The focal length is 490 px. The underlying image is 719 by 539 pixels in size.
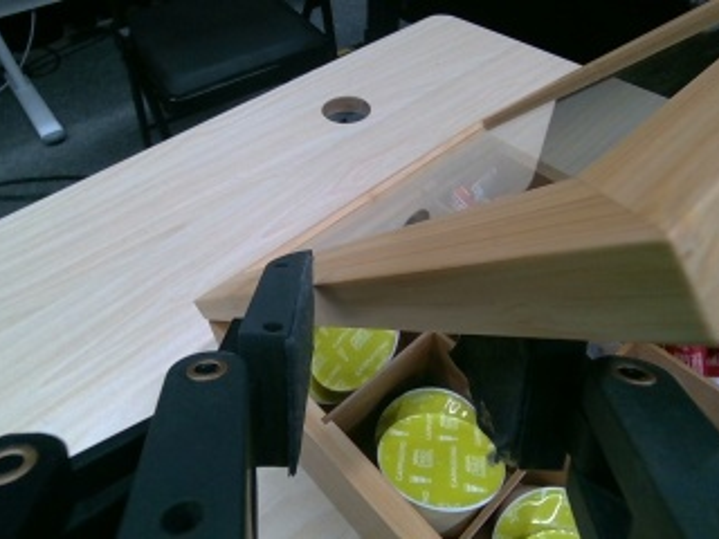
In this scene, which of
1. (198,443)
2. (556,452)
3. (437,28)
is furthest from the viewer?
(437,28)

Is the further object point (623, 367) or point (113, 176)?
point (113, 176)

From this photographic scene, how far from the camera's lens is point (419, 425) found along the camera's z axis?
22.5 centimetres

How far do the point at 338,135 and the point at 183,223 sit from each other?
0.17 meters

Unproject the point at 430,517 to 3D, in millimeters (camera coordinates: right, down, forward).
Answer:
(27, 96, 188)

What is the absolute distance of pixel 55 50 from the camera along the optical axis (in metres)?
1.84

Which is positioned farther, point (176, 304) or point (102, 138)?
point (102, 138)

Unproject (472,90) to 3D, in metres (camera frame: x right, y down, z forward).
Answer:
(0.119, -0.188, 0.516)

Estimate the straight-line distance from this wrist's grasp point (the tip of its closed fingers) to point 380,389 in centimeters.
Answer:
12.8

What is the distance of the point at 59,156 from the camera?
1.45m

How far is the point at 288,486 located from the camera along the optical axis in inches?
10.33

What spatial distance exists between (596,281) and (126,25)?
1042 mm

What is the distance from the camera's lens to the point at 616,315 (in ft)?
0.21

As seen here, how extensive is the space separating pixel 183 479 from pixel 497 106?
50.8 cm

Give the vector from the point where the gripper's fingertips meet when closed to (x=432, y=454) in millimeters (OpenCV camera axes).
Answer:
(24, 72, 96)

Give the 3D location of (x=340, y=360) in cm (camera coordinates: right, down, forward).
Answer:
(-1.0, 4.5, 24.3)

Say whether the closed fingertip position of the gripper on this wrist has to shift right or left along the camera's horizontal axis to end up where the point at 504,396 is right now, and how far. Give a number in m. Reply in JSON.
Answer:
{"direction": "right", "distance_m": 0.019}

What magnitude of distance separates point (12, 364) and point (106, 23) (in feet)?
6.83

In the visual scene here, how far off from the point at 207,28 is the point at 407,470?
3.666ft

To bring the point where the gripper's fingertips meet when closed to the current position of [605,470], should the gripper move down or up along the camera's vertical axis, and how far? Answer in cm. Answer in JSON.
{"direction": "down", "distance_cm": 2.2}

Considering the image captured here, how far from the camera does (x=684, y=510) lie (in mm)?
51

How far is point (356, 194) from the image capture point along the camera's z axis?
41.4 centimetres

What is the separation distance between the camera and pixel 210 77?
96.1 cm

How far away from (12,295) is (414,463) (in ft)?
1.03

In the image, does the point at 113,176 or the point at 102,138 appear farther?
the point at 102,138

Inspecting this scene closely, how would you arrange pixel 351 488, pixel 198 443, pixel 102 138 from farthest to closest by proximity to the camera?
pixel 102 138 > pixel 351 488 > pixel 198 443

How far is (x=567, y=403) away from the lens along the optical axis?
0.08 meters
